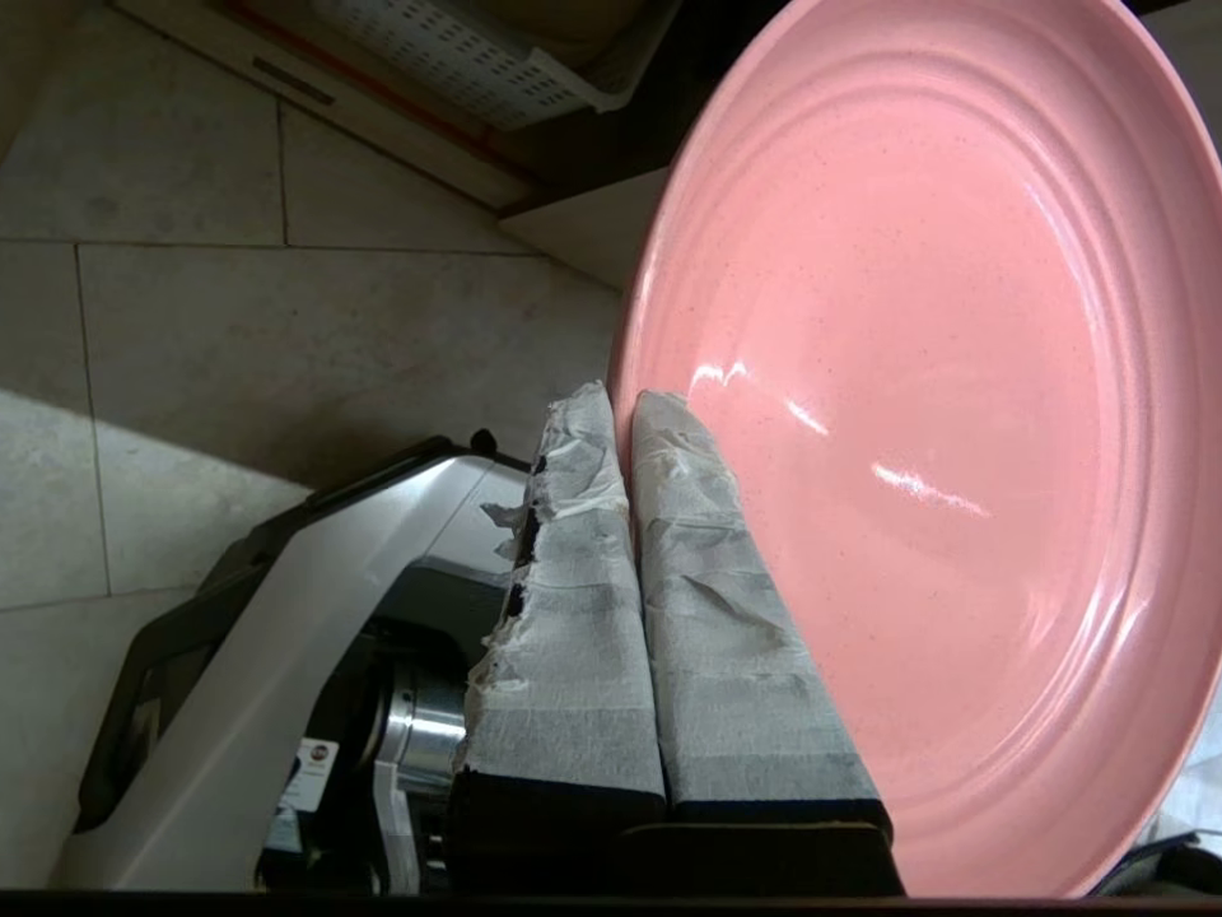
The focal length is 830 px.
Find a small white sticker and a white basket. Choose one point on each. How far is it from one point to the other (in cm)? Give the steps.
Small white sticker: pixel (316, 753), depth ≈ 65.9 cm
White basket: pixel (441, 40), depth ≈ 64.7 cm
Offset across the image ≈ 57.4 cm
Depth offset = 65.9 - 64.7 = 1.2 cm
Distance = √(offset across the image² + depth offset²) = √(57.4² + 1.2²) = 57.4 cm
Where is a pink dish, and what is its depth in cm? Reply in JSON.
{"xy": [943, 322], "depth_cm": 17.9}
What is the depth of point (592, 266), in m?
0.859
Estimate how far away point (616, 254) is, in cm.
79.1
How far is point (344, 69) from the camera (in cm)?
69.8
